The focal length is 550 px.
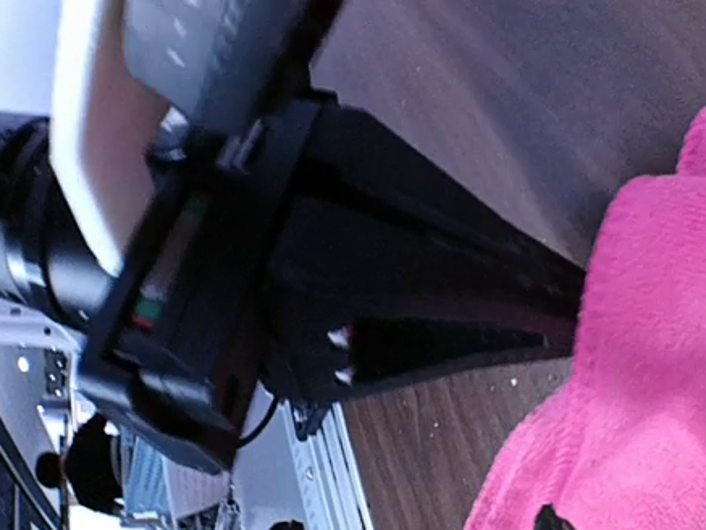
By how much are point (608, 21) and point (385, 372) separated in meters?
0.121

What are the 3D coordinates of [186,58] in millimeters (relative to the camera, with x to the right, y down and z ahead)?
(-21, -25, 63)

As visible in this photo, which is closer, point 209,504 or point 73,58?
point 73,58

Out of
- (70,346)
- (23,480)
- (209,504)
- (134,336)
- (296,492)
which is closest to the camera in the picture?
(134,336)

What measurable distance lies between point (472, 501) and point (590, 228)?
0.398 ft

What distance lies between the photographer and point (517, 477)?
0.441ft

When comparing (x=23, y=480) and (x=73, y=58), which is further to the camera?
(x=23, y=480)

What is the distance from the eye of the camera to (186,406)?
92 millimetres

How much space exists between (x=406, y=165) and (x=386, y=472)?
21.5cm

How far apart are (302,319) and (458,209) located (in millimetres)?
39

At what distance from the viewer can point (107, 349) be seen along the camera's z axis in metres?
0.090

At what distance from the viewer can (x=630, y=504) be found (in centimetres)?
10.9

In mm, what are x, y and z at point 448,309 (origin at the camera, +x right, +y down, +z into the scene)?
(19, 9, 107)

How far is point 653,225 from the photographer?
9.5 centimetres

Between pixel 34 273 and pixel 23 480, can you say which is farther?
pixel 23 480

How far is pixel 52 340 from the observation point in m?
0.343

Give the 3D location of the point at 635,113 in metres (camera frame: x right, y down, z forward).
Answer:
(0.077, -0.042, 0.133)

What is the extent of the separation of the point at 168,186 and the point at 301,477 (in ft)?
1.204

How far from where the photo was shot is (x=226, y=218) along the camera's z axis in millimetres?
104

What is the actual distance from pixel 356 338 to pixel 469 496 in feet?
0.396

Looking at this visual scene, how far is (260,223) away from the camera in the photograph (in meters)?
0.103

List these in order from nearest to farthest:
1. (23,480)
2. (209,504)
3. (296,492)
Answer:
(296,492), (209,504), (23,480)

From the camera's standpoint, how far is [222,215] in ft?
0.343
